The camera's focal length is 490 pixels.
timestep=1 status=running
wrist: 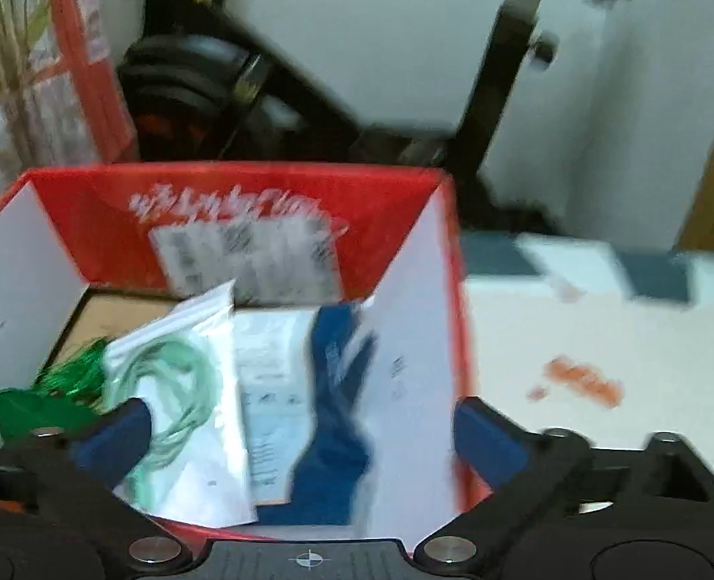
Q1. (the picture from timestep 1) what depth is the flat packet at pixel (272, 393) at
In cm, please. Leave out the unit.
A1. 27.4

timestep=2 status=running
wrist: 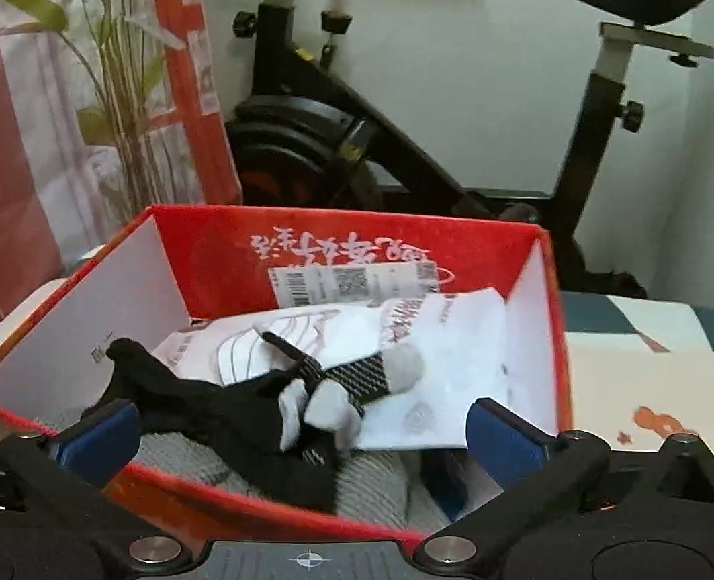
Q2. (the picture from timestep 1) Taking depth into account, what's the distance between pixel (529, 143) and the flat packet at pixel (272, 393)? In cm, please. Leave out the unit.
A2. 100.6

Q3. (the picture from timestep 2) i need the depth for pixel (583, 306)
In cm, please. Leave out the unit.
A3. 45.2

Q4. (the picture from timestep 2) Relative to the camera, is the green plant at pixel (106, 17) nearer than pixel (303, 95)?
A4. Yes

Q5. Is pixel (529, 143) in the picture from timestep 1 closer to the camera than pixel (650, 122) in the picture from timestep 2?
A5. No

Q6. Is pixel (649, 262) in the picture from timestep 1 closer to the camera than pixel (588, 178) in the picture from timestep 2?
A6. Yes

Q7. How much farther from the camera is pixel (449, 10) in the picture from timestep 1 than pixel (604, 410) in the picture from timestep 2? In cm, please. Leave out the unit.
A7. 56.2

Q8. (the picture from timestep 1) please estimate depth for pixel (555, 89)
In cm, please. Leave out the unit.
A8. 98.4

